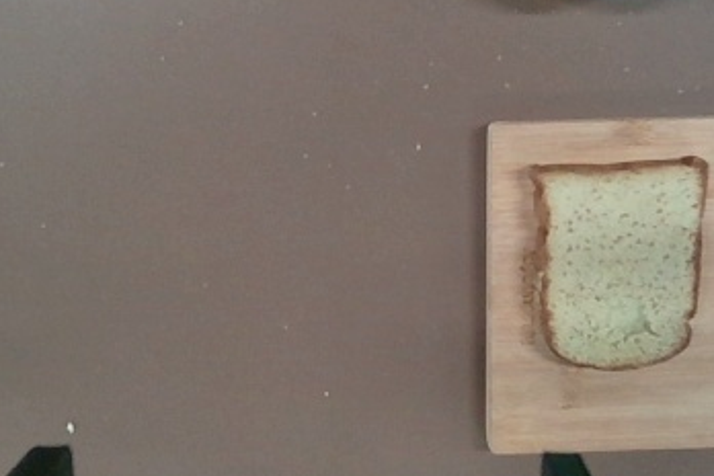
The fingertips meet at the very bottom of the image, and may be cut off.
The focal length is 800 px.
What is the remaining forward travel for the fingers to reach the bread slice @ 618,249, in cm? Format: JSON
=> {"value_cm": 36.0}
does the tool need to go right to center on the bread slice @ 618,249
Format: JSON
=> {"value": true}
